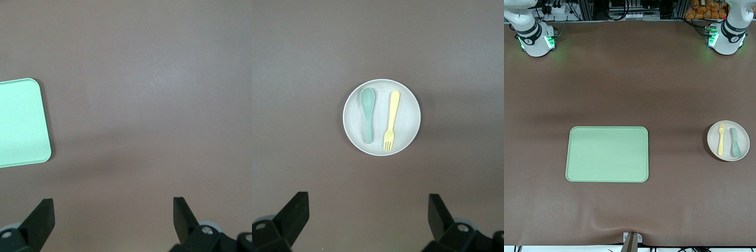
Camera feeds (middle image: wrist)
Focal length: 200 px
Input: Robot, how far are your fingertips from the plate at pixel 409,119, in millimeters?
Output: 401 millimeters
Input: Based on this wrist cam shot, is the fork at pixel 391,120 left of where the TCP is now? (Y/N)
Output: N
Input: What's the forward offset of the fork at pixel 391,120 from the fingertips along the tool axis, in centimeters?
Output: 38.1 centimeters
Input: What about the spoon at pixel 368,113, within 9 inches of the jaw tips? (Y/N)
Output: N
